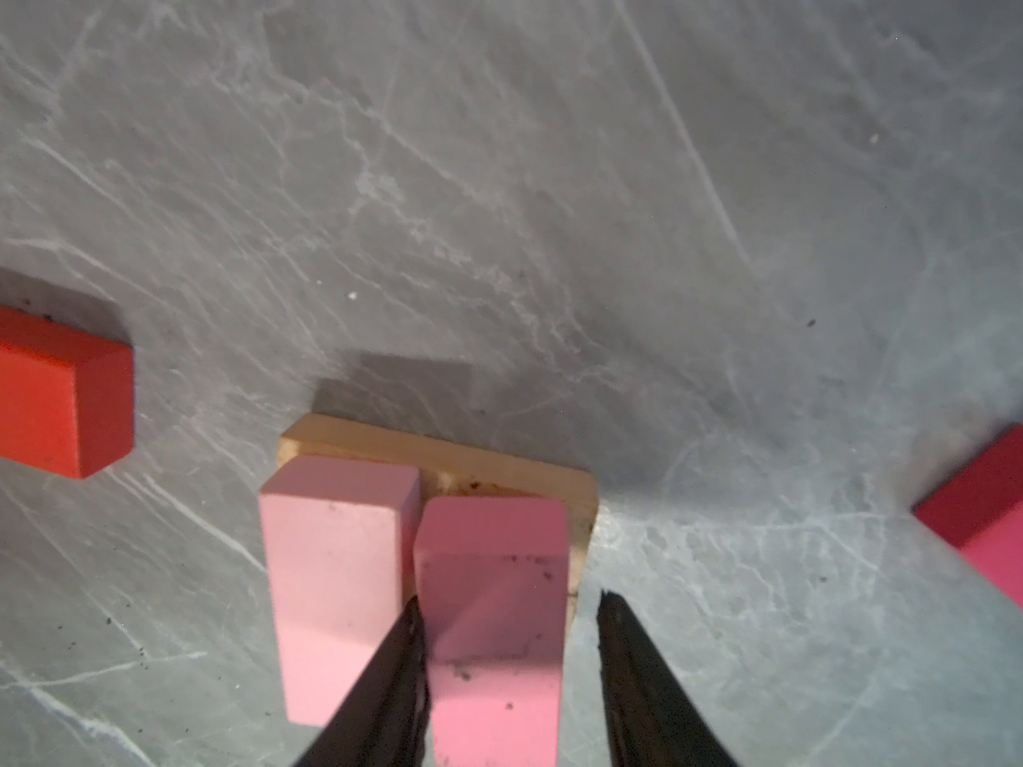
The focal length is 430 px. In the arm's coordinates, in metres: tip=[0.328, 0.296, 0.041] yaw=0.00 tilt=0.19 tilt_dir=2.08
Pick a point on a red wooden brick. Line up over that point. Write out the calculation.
Red wooden brick: pixel (25, 387)
Going straight down, the gripper lands at: (512, 617)
Gap right in the picture ~ -0.112 m
Gap up in the picture ~ 0.044 m
Picture right, in the arm's axes = (cos(yaw), sin(yaw)) = (cos(0.00), sin(0.00)) = (1.000, 0.000)
Picture up, in the arm's axes = (-sin(yaw), cos(yaw)) = (0.000, 1.000)
Move = gap right * picture right + gap up * picture up = -0.112 * (1.000, 0.000) + 0.044 * (0.000, 1.000) = (-0.112, 0.044) m
Target = tip + move = (0.328, 0.296) + (-0.112, 0.044) = (0.216, 0.340) m
Distance to move = sqrt((-0.112)**2 + 0.044**2) = 0.120 m
Already lined up (within 0.02 m)? 0.120 >= 0.02, so no
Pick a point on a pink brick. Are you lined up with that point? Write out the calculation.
Pink brick: pixel (340, 509)
Going straight down, the gripper lands at: (512, 617)
Gap right in the picture ~ -0.033 m
Gap up in the picture ~ 0.027 m
Picture right, in the arm's axes = (cos(yaw), sin(yaw)) = (cos(0.00), sin(0.00)) = (1.000, 0.000)
Picture up, in the arm's axes = (-sin(yaw), cos(yaw)) = (0.000, 1.000)
Move = gap right * picture right + gap up * picture up = -0.033 * (1.000, 0.000) + 0.027 * (0.000, 1.000) = (-0.033, 0.027) m
Target = tip + move = (0.328, 0.296) + (-0.033, 0.027) = (0.295, 0.323) m
Distance to move = sqrt((-0.033)**2 + 0.027**2) = 0.043 m
Lined up (within 0.02 m)? 0.043 >= 0.02, so no
